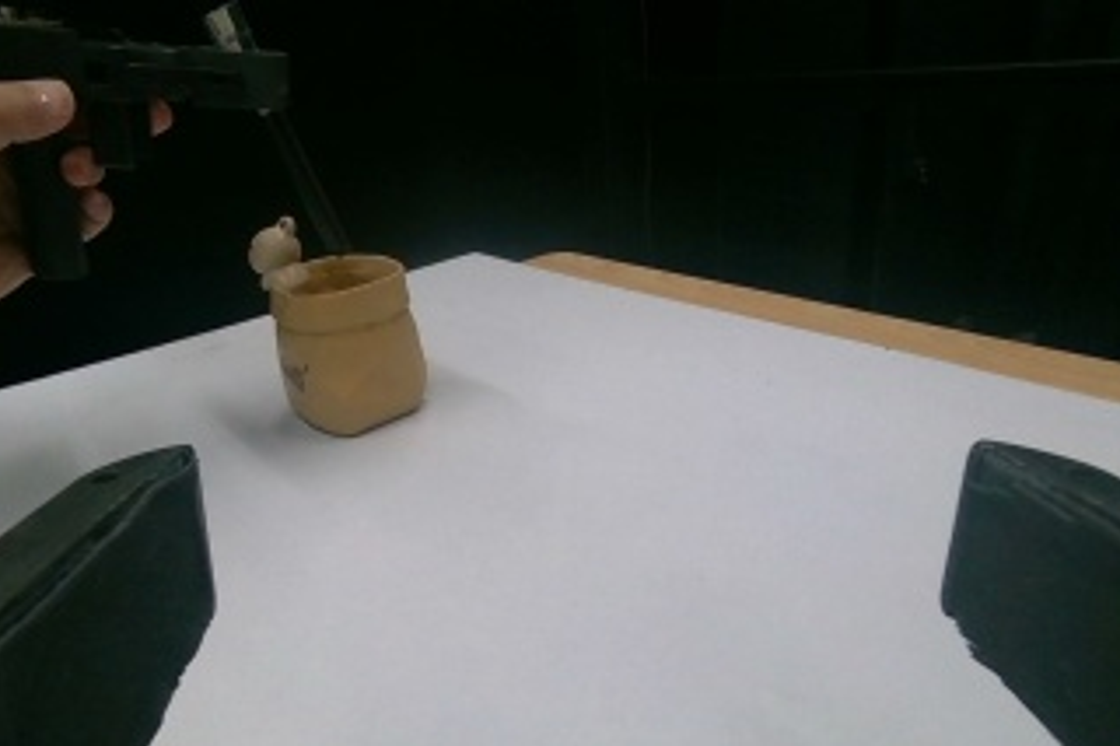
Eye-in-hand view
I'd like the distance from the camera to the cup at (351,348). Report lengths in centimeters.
38.0
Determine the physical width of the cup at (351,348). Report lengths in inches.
2.8
